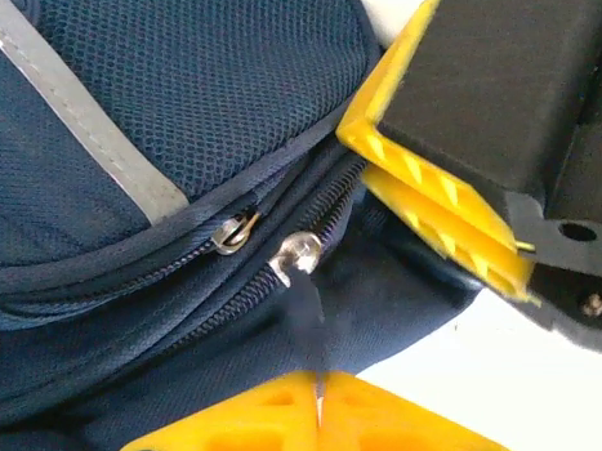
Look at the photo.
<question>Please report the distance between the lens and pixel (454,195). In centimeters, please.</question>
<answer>9.8 centimeters</answer>
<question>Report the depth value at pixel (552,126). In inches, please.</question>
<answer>3.3 inches</answer>
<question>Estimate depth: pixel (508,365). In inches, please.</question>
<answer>9.3 inches</answer>
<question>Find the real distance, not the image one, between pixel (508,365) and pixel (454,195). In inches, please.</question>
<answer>6.8 inches</answer>
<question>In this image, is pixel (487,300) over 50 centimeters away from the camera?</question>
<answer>no</answer>
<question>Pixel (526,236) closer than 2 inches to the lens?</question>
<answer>no</answer>
